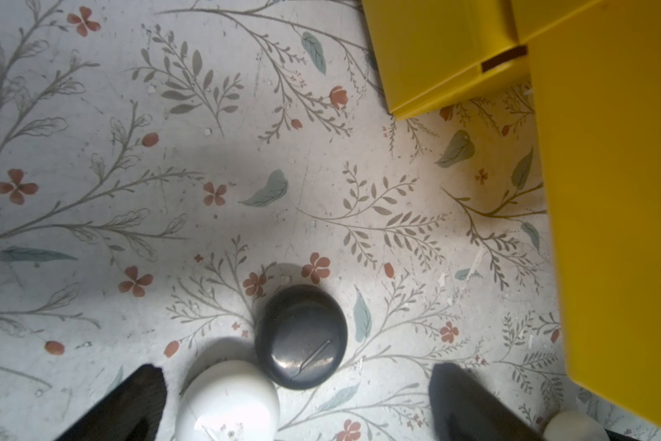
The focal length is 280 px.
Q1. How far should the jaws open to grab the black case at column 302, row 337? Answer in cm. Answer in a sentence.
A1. I'd put it at 4.7 cm.

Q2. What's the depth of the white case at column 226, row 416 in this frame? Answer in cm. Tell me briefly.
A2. Depth: 12.9 cm.

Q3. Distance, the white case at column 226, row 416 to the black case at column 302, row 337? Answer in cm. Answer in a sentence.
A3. The distance is about 4.7 cm.

